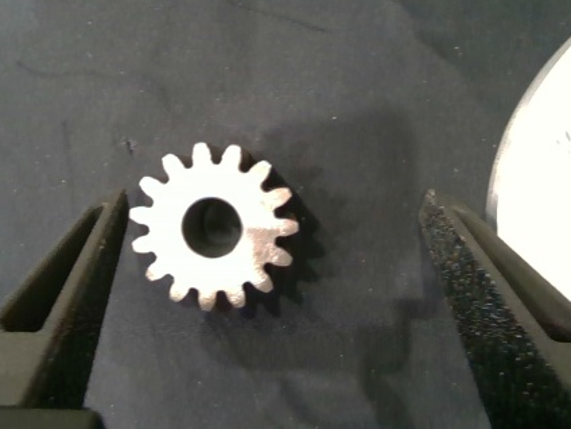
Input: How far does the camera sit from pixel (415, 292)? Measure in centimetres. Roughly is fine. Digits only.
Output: 13
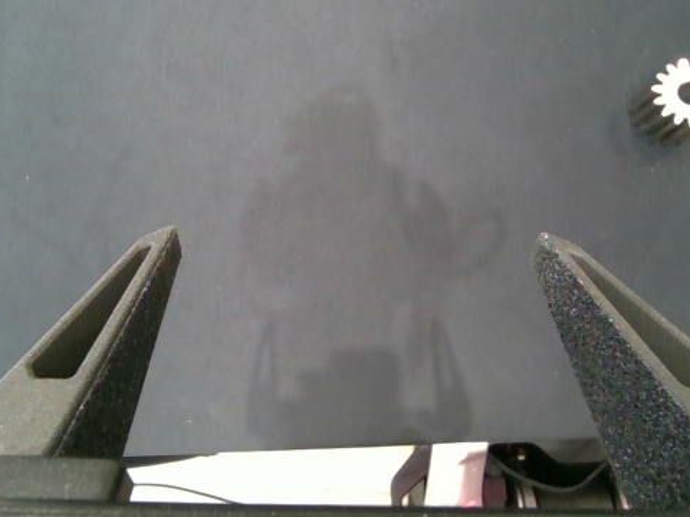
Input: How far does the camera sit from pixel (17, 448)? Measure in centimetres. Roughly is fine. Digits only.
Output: 6
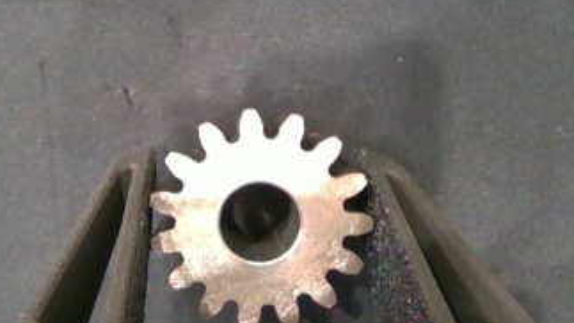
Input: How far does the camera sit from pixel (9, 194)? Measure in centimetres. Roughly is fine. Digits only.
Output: 13
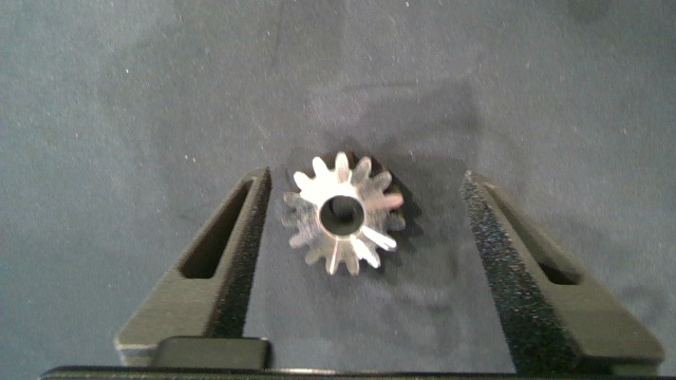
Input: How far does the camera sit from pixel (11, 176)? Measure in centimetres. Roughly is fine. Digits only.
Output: 15
